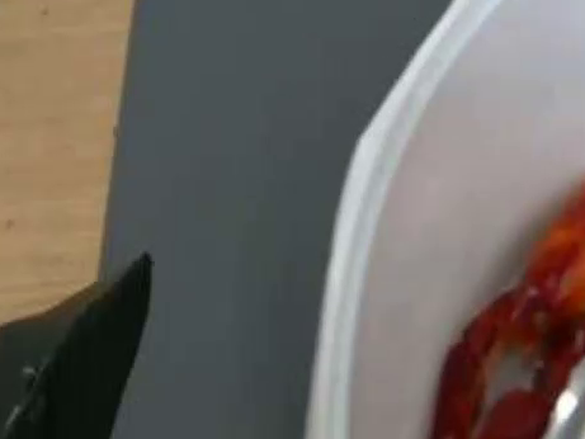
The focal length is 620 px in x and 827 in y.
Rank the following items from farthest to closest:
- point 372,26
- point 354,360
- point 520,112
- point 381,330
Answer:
point 372,26 → point 520,112 → point 381,330 → point 354,360

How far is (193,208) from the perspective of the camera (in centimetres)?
24.8

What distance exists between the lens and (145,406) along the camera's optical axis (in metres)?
0.215

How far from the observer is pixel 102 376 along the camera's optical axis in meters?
0.111

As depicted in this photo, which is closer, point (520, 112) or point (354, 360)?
point (354, 360)

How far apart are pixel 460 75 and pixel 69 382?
10.1 cm

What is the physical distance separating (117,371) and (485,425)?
111 millimetres

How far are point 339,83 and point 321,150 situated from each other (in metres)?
0.028

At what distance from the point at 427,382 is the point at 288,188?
9.0cm

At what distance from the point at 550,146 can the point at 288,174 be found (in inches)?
4.11

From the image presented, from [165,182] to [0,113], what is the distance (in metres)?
0.089

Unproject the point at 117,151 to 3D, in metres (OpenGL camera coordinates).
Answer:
(-0.073, 0.021, -0.267)

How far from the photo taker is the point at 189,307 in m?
0.229

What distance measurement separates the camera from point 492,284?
190mm

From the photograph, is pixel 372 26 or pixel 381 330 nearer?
pixel 381 330

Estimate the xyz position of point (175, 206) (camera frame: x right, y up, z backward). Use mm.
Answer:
(-46, 3, -250)

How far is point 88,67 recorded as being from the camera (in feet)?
0.964

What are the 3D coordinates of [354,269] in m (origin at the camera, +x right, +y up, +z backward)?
(0.013, -0.008, -0.123)

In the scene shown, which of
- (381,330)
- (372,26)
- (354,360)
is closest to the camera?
(354,360)

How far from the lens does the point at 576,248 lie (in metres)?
0.183

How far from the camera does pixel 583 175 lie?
188 mm

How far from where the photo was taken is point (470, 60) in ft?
0.490
